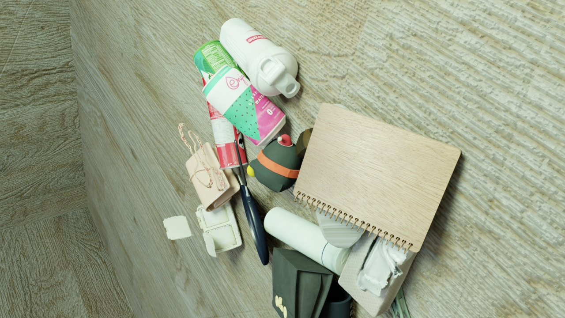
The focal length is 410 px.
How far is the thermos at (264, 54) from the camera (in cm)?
81.3
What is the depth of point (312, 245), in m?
0.79
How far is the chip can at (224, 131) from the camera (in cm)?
99.9
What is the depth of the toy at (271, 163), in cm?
83.0
